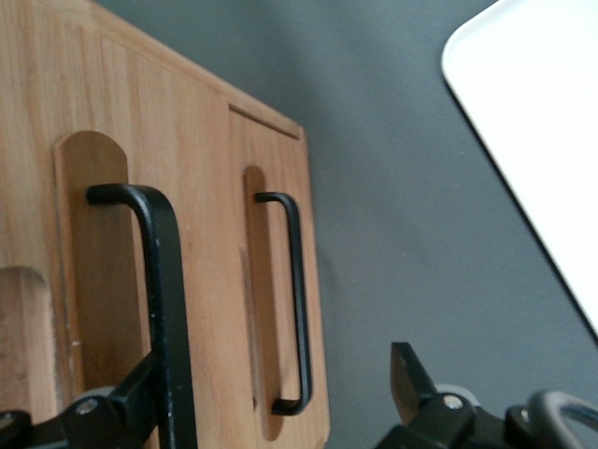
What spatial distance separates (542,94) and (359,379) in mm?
327

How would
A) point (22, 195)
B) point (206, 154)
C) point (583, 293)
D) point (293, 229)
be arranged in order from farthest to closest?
point (583, 293), point (293, 229), point (206, 154), point (22, 195)

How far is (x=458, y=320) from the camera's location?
0.348 m

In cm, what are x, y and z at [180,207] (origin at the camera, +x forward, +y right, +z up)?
(19.1, -6.5, 0.9)

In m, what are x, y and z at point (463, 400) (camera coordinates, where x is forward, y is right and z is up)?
(0.094, 0.042, -0.046)

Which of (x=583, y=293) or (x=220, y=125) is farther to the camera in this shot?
(x=583, y=293)

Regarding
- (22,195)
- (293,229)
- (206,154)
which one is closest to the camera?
(22,195)

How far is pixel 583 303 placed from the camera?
30.7cm

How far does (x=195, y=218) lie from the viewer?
0.202 m

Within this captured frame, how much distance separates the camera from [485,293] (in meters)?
0.338

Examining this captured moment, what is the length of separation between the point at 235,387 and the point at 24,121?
18.1cm

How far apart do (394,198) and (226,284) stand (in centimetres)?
20.7

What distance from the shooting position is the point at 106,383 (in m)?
0.142

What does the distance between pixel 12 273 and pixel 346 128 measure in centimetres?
31.6

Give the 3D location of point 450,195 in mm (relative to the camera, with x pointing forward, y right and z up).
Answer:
(343, 141, 28)

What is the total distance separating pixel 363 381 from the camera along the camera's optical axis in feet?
1.274

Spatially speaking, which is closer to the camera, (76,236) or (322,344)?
(76,236)

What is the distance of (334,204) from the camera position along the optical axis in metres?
0.387

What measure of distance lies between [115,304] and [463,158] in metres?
0.312

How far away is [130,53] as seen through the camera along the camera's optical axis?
16.6 cm

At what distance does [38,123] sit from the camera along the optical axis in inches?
4.92

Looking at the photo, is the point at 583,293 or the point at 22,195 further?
the point at 583,293
